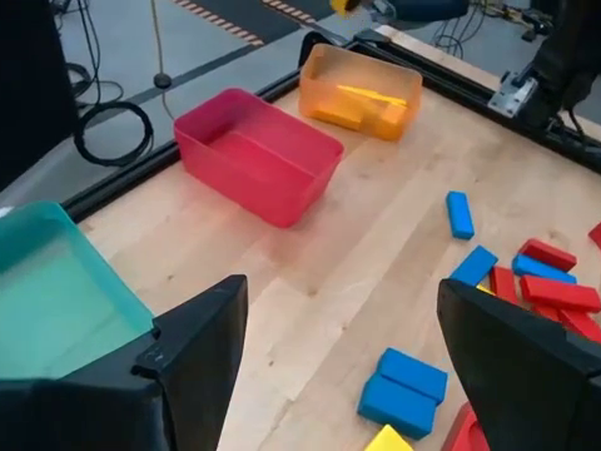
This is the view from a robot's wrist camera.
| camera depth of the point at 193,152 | 48 cm |
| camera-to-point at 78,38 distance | 211 cm |
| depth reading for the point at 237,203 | 50 cm |
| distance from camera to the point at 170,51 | 219 cm |
